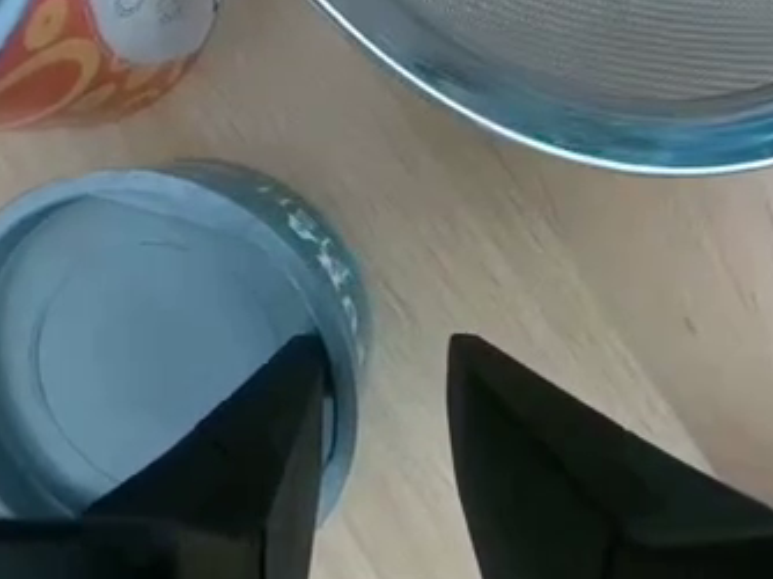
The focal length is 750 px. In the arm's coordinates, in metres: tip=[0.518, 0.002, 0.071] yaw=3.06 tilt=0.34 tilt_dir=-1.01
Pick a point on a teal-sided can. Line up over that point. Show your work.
Teal-sided can: pixel (144, 353)
Going straight down, the gripper lands at: (397, 331)
Error right in the picture ≈ -0.037 m
Error up in the picture ≈ 0.000 m
Picture right, in the arm's axes = (cos(yaw), sin(yaw)) = (cos(3.06), sin(3.06)) = (-0.997, 0.082)
Picture up, in the arm's axes = (-sin(yaw), cos(yaw)) = (-0.082, -0.997)
Move = error right × picture right + error up × picture up = -0.037 × (-0.997, 0.082) + 0.000 × (-0.082, -0.997) = (0.037, -0.003) m
Goal = tip + move = (0.518, 0.002) + (0.037, -0.003) = (0.555, -0.001) m
Distance to move = √(0.037² + (-0.003)²) = 0.037 m
Already lined up (within 0.02 m)? 0.037 ≥ 0.02, so no
